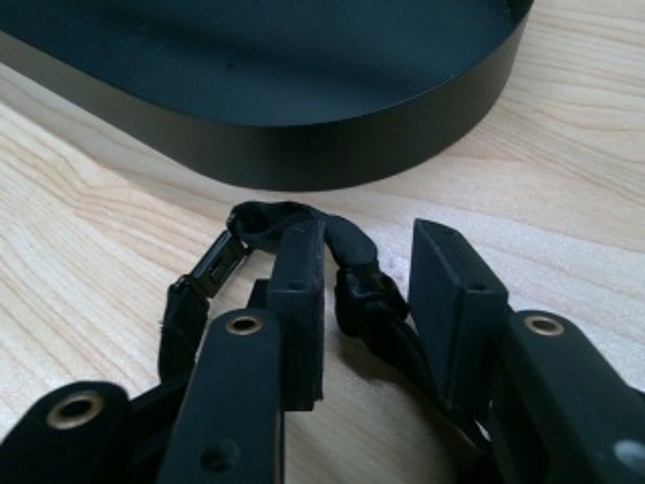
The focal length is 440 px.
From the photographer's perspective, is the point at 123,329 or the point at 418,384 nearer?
the point at 418,384

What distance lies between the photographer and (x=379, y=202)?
13.4 centimetres

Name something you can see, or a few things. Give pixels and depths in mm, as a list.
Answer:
- buckle [208,271]: 109 mm

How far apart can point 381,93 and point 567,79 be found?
2.54 inches

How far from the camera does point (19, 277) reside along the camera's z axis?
13.4 centimetres

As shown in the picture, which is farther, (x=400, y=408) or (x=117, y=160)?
(x=117, y=160)

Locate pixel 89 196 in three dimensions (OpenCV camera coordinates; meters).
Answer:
(-0.077, -0.015, 0.147)

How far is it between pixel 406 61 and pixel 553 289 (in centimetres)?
9.6

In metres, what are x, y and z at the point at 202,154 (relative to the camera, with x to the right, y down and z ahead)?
(-0.036, -0.026, 0.133)

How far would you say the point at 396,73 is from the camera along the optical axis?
6.23 inches

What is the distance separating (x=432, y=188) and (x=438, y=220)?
12mm

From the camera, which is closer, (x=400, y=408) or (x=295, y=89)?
(x=400, y=408)

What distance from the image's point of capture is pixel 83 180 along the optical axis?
0.494 feet

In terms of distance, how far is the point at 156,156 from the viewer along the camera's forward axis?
15.2 cm

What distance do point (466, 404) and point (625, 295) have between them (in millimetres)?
66

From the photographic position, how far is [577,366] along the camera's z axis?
5.9 centimetres

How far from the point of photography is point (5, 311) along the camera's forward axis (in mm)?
129

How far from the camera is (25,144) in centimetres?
16.2
